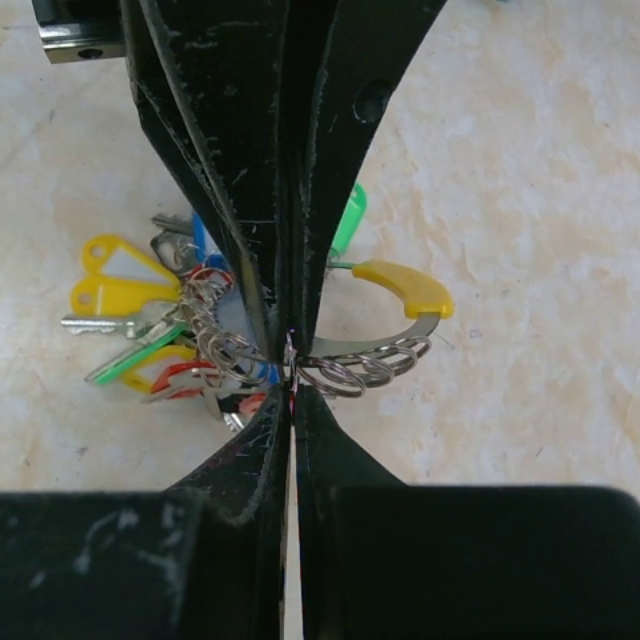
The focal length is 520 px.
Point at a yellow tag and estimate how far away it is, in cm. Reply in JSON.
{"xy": [99, 294], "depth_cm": 23.4}
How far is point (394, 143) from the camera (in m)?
0.31
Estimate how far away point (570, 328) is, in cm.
36.2
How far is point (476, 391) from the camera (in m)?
0.32
